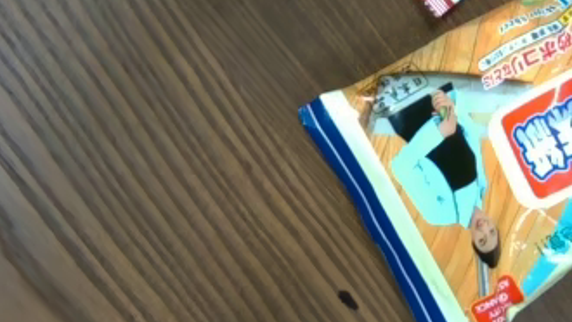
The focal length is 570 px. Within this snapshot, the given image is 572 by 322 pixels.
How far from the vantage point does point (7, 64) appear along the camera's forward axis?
230 millimetres

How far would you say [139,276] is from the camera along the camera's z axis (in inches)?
9.77

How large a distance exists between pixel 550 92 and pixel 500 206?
2.14 inches

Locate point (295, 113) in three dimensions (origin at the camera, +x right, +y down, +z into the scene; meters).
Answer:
(0.004, -0.021, 0.252)

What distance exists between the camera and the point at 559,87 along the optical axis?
0.805 feet

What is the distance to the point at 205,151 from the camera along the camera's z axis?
9.74 inches

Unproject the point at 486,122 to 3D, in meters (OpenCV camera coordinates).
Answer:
(0.088, -0.017, 0.247)

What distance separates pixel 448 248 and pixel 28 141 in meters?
0.182

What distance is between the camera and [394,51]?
257 millimetres

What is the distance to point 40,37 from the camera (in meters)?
0.231

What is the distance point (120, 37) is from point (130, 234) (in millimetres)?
83

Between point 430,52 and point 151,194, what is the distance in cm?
13.5

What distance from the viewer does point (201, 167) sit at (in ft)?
0.813

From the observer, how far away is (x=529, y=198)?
24.9 centimetres

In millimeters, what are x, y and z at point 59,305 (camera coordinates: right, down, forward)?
(-99, 64, 244)

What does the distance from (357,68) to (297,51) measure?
0.028m

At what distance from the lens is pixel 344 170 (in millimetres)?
247

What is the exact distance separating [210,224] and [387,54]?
4.32 inches
